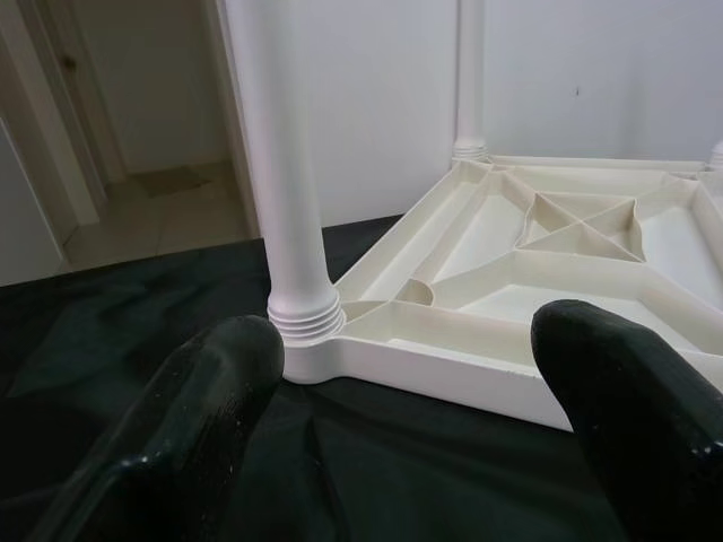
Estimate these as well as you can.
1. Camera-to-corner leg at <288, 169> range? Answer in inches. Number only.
10.5
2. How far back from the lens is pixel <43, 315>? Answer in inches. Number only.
17.9
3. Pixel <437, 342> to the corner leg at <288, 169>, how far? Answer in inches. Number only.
6.6
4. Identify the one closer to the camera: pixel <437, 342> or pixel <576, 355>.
pixel <576, 355>
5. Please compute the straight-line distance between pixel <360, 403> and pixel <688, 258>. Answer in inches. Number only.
13.5
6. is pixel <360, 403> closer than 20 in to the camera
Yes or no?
yes
